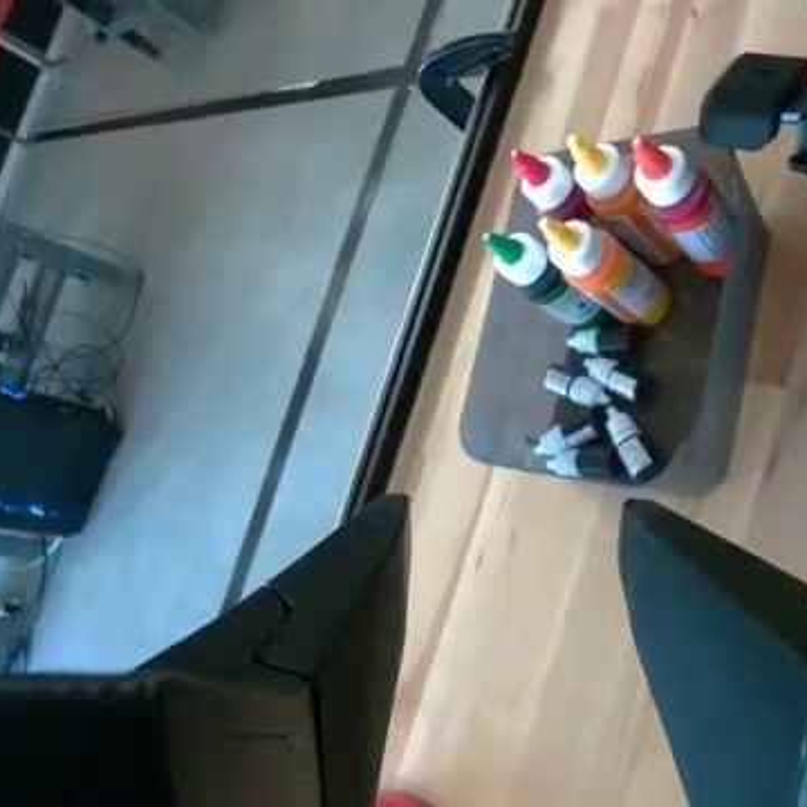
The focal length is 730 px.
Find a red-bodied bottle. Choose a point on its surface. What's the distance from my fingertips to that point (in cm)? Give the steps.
Where the fingertips would meet: at (529, 536), depth ≈ 11.0 cm
Red-bodied bottle: at (678, 189), depth ≈ 36.6 cm
Ahead = object depth - fingertip depth = 36.6 - 11.0 = 25.6 cm
Right of the fingertips ≈ 9.9 cm
Down from the fingertips ≈ -13.0 cm
Distance = √(ahead² + right² + down²) = √(25.6² + 9.9² + (-13.0)²) = 30.4 cm
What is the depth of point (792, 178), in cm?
43.1
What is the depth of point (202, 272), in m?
2.663
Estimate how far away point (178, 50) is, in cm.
329.4
